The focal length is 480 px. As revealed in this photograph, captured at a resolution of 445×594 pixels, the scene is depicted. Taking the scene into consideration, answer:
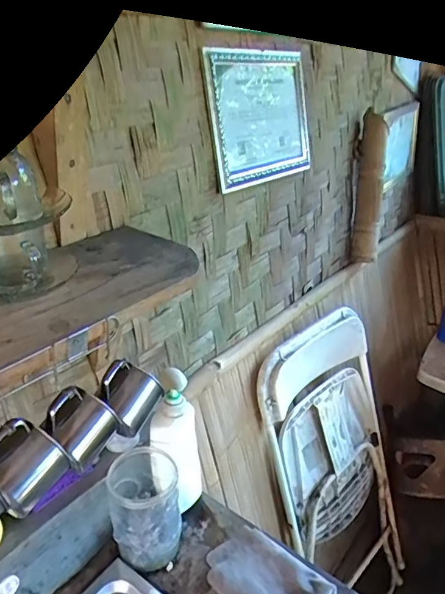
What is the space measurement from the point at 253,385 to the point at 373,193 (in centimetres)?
73.8

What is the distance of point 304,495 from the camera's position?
3.971 feet

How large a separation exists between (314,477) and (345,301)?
0.529 meters

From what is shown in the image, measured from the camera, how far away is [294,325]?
3.966 ft

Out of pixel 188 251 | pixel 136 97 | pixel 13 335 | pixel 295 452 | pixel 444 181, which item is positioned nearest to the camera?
pixel 13 335

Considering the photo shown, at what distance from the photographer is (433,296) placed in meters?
1.864

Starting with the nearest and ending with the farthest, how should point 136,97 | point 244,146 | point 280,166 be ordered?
1. point 136,97
2. point 244,146
3. point 280,166

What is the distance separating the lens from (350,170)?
51.29 inches

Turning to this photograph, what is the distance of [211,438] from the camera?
997 millimetres

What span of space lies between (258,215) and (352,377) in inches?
22.76

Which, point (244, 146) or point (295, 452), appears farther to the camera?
point (295, 452)

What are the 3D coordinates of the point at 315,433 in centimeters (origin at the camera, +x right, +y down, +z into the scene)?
(23.9, 35.1, 123.6)

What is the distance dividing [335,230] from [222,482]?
741 millimetres

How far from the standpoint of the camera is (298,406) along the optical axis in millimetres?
1230

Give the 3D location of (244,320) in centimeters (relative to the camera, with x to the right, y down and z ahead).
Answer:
(4.8, 5.2, 107.0)

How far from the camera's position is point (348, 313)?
1.323 m

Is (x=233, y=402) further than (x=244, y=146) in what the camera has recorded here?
Yes

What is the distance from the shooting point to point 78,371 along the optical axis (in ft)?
2.391

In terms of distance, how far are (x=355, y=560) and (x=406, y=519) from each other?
0.291 metres

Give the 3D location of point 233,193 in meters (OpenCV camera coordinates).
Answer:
(0.021, -0.202, 0.938)

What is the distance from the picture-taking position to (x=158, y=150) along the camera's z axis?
2.558 ft

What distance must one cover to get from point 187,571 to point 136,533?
0.343 ft

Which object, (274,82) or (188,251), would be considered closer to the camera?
(188,251)
